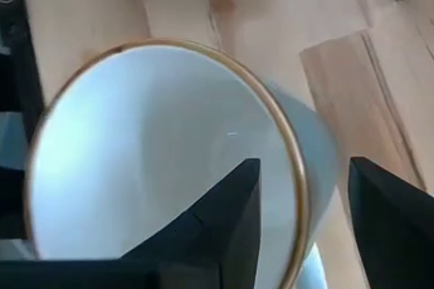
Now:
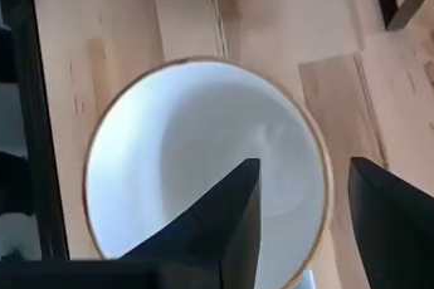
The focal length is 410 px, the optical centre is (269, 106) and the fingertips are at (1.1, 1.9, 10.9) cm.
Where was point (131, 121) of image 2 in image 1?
[81, 125]
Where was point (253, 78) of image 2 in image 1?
[213, 64]
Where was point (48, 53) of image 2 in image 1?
[45, 72]
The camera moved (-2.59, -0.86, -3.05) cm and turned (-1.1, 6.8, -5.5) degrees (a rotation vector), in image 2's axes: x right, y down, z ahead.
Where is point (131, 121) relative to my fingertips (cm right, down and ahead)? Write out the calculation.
Same point in image 1: (81, 125)
Lens distortion: small
With the camera's turn undone = (81, 125) rotated by (1.1, -6.8, 5.5) degrees = (18, 96)
Disparity in x = 18 - 131 = -113 px
Pixels from centre = 18 - 269 = -251 px
Depth = (focal length * move right - pixels from centre * move ahead) / disparity = (410 * (-2.59) - (-251) * (-3.05)) / (-113) = (-1061.9 - 765.55) / (-113) = -1827.45 / (-113) = 16.2 cm
Right of the camera = (x - centre x) * depth / focal length = (131 - 269) * 16.2 / 410 = -5.5 cm
Down from the camera = (y - centre y) * depth / focal length = (121 - 106) * 16.2 / 410 = 0.6 cm
From the fingertips = (right, down, depth) - fingertips = (-5.5, 0.6, 16.2) - (1.1, 1.9, 10.9) = (-6.6, -1.3, 5.3) cm
Is that point where the fingertips would close? no
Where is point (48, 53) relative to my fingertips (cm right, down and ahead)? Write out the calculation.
Same point in image 1: (45, 72)
Lens distortion: small
With the camera's turn undone = (45, 72) rotated by (1.1, -6.8, 5.5) degrees = (-18, 36)
Disparity in x = -18 - 48 = -66 px
Pixels from centre = -18 - 269 = -287 px
Depth = (focal length * move right - pixels from centre * move ahead) / disparity = (410 * (-2.59) - (-287) * (-3.05)) / (-66) = (-1061.9 - 875.35) / (-66) = -1937.25 / (-66) = 29.4 cm
Right of the camera ≈ -16.0 cm
Down from the camera ≈ -3.8 cm
From the fingertips = (right, down, depth) - fingertips = (-16.0, -3.8, 29.4) - (1.1, 1.9, 10.9) = (-17.1, -5.7, 18.5) cm
Is that point where the fingertips would close? no
